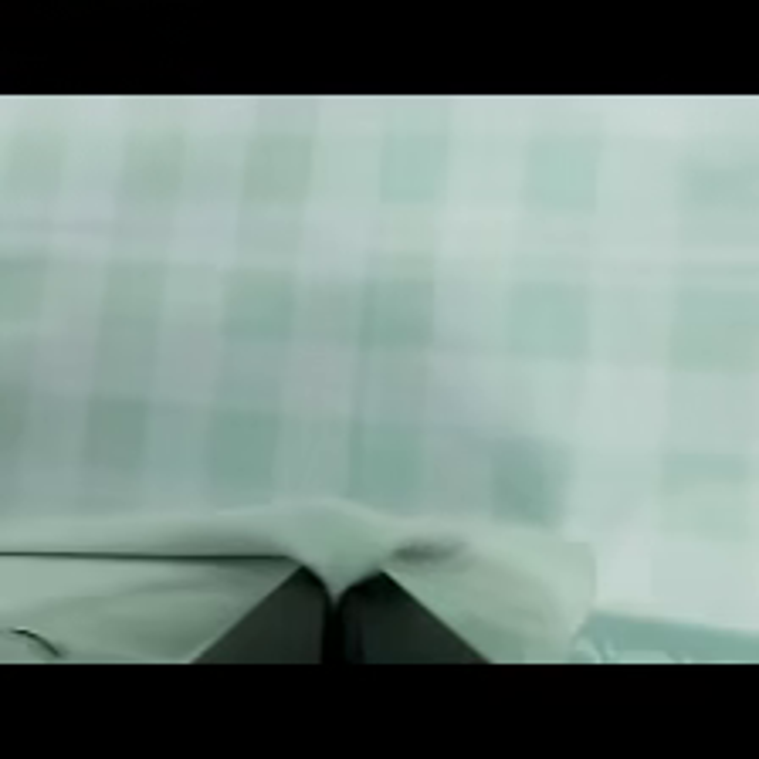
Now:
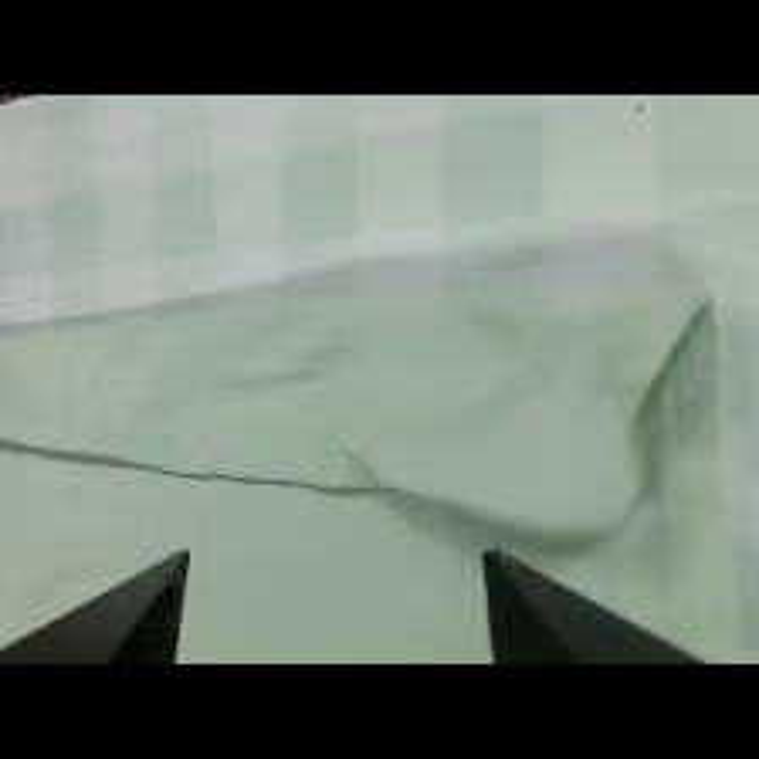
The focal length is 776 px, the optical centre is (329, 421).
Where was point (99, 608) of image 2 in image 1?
on the gripper
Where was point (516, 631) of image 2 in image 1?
on the gripper
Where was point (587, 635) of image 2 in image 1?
on the gripper
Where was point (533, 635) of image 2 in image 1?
on the gripper
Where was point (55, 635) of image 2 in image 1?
on the gripper
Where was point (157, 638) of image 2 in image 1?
on the gripper
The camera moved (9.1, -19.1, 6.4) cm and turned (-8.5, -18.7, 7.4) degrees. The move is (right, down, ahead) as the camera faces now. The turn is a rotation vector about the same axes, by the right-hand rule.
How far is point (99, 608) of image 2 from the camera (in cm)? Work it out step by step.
Same point in image 1: it moves with the camera, so can't triangulate
Depth ≈ 15.5 cm
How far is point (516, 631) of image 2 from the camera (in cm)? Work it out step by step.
Same point in image 1: it moves with the camera, so can't triangulate
Depth ≈ 17.2 cm
